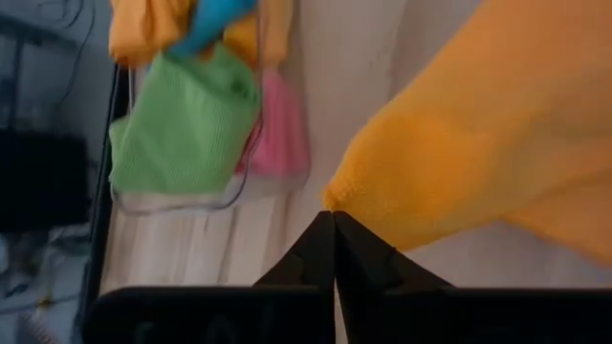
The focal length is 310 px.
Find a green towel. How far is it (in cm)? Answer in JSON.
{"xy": [179, 139], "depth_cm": 23.6}
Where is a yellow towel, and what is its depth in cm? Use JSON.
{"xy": [247, 37], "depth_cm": 26.1}
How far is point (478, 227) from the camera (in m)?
0.236
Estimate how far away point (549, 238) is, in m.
0.209
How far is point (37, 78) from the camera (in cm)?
220.8
